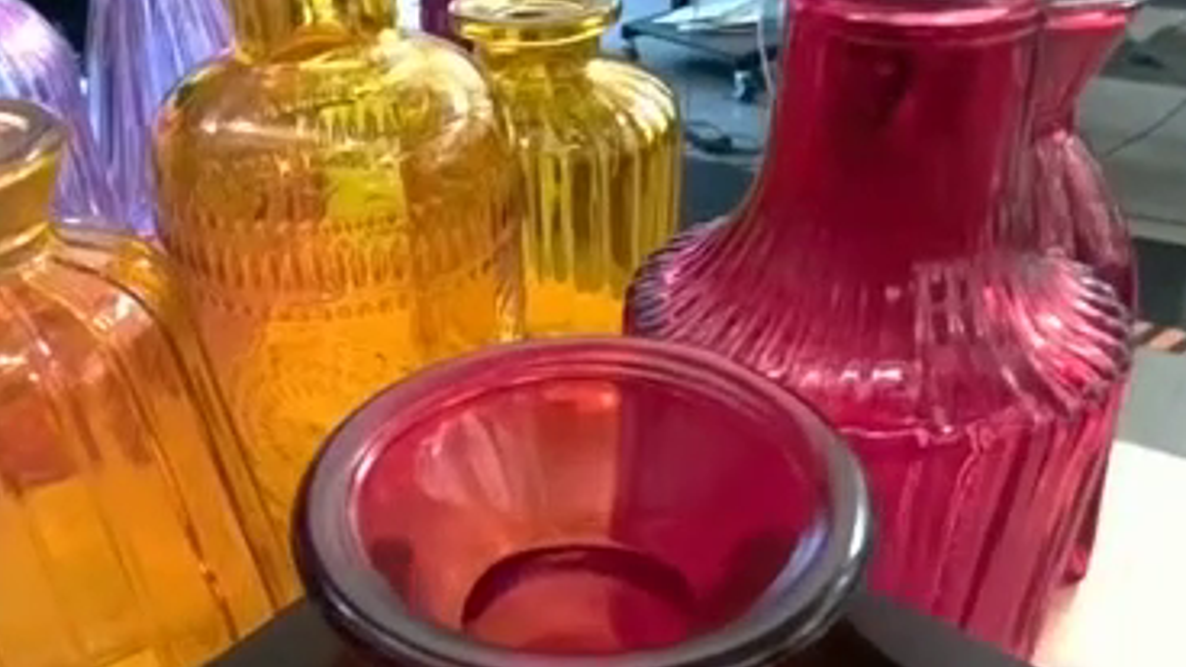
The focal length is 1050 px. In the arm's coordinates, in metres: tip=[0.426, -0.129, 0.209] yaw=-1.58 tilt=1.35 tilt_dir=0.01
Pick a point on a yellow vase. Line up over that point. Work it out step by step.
Yellow vase: pixel (33, 507)
Where the gripper would land: (589, 604)
Gap right in the picture: about -0.067 m
Gap up in the picture: about 0.023 m
Picture right, in the arm's axes = (cos(yaw), sin(yaw)) = (cos(-1.58), sin(-1.58)) = (-0.009, -1.000)
Picture up, in the arm's axes = (-sin(yaw), cos(yaw)) = (1.000, -0.009)
Move = gap right * picture right + gap up * picture up = -0.067 * (-0.009, -1.000) + 0.023 * (1.000, -0.009) = (0.024, 0.067) m
New position = tip + move = (0.426, -0.129) + (0.024, 0.067) = (0.450, -0.062) m
Length of the move = sqrt(0.024^2 + 0.067^2) = 0.071 m
Lined up before moving (within 0.02 m)? 0.071 >= 0.02, so no
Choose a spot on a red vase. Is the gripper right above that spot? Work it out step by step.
Red vase: pixel (942, 336)
Where the gripper would land: (589, 604)
Gap right in the picture: about 0.041 m
Gap up in the picture: about 0.018 m
Picture right, in the arm's axes = (cos(yaw), sin(yaw)) = (cos(-1.58), sin(-1.58)) = (-0.009, -1.000)
Picture up, in the arm's axes = (-sin(yaw), cos(yaw)) = (1.000, -0.009)
Move = gap right * picture right + gap up * picture up = 0.041 * (-0.009, -1.000) + 0.018 * (1.000, -0.009) = (0.018, -0.041) m
New position = tip + move = (0.426, -0.129) + (0.018, -0.041) = (0.444, -0.170) m
Length of the move = sqrt(0.018^2 + (-0.041)^2) = 0.045 m
Lined up (within 0.02 m)? 0.045 >= 0.02, so no
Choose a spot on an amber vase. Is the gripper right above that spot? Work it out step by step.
Amber vase: pixel (343, 185)
Where the gripper would land: (589, 604)
Gap right in the picture: about -0.031 m
Gap up in the picture: about 0.074 m
Picture right, in the arm's axes = (cos(yaw), sin(yaw)) = (cos(-1.58), sin(-1.58)) = (-0.009, -1.000)
Picture up, in the arm's axes = (-sin(yaw), cos(yaw)) = (1.000, -0.009)
Move = gap right * picture right + gap up * picture up = -0.031 * (-0.009, -1.000) + 0.074 * (1.000, -0.009) = (0.074, 0.030) m
New position = tip + move = (0.426, -0.129) + (0.074, 0.030) = (0.500, -0.099) m
Length of the move = sqrt(0.074^2 + 0.030^2) = 0.080 m
Lined up (within 0.02 m)? 0.080 >= 0.02, so no
